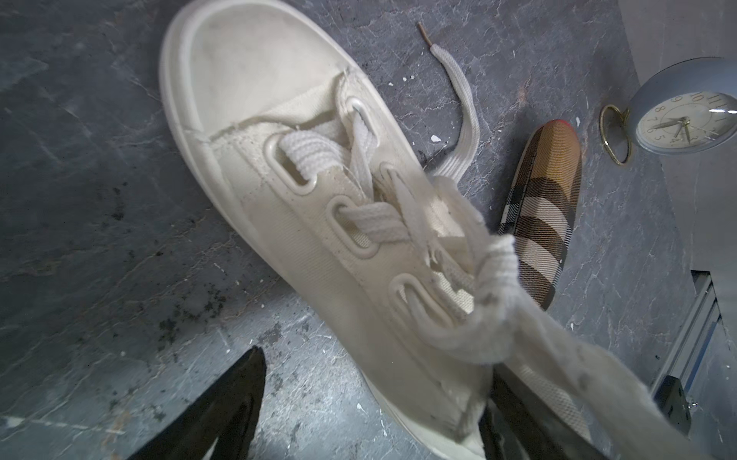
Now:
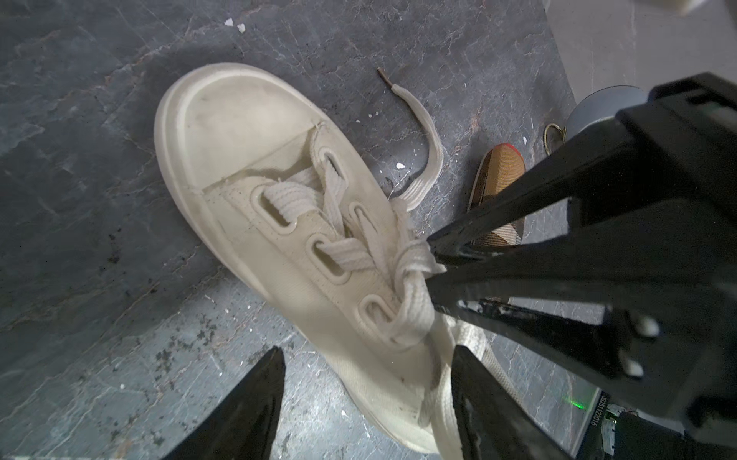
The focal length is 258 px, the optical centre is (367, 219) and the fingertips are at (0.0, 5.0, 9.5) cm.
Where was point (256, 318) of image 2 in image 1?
[269, 294]
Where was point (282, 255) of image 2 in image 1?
[298, 219]
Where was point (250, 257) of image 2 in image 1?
[261, 219]
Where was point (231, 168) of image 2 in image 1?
[242, 111]
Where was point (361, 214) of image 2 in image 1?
[395, 176]
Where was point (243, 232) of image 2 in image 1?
[255, 189]
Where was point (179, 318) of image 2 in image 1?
[186, 286]
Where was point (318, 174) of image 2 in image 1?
[344, 126]
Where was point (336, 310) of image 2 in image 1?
[359, 289]
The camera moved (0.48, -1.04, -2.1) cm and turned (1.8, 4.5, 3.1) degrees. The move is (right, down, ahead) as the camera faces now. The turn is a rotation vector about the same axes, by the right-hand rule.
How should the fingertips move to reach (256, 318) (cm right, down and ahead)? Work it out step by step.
Same point in image 1: (269, 294)
Lens distortion: small
Without the rotation = (269, 294) rotated by (-1.8, -4.5, -3.1) degrees = (249, 312)
Disparity in x = 249 − 256 = -7 px, too small to triangulate
Depth ≈ 15.5 cm
Right of the camera ≈ -6.7 cm
Down from the camera ≈ 5.6 cm
Offset = (right, down, depth) − fingertips = (-6.7, 5.6, 15.5) − (0.0, 5.0, 9.5) = (-6.7, 0.6, 6.0) cm
Would the fingertips close on that exact spot? no
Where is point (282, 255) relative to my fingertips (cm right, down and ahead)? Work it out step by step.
Same point in image 1: (298, 219)
Lens distortion: small, but non-square pixels can throw off triangulation
Depth ≈ 11.2 cm
Right of the camera = (x − centre x) × depth ÷ focal length = (282 − 367) × 11.2 ÷ 258 = -3.7 cm
Down from the camera = (y − centre y) × depth ÷ focal length = (255 − 219) × 11.2 ÷ 258 = 1.6 cm
Offset = (right, down, depth) − fingertips = (-3.7, 1.6, 11.2) − (0.0, 5.0, 9.5) = (-3.7, -3.4, 1.7) cm
Would the fingertips close on that exact spot? no
